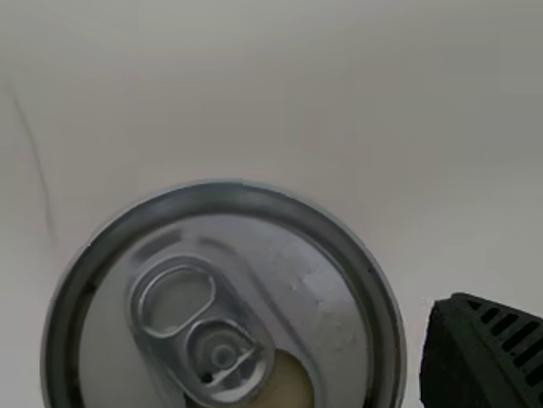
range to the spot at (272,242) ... 24cm
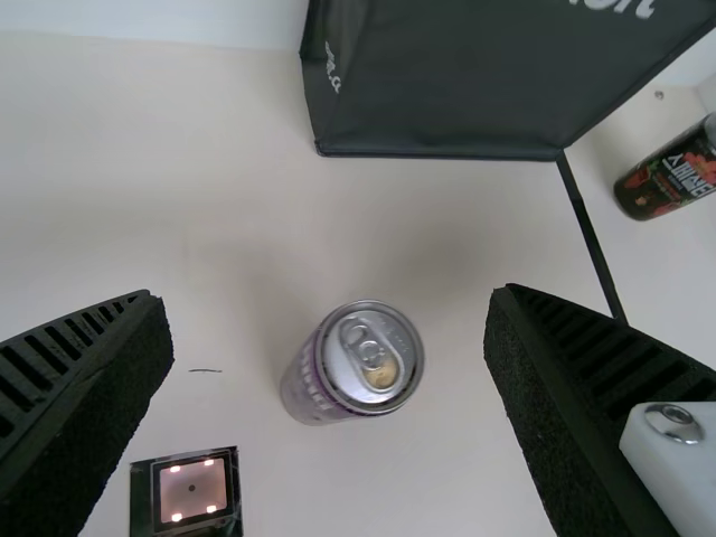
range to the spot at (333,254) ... 39cm
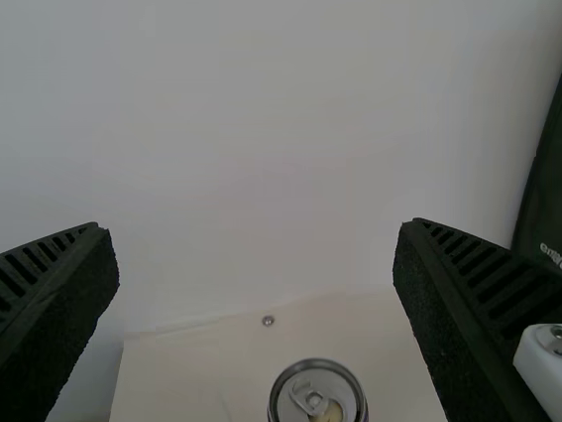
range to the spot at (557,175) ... 39cm
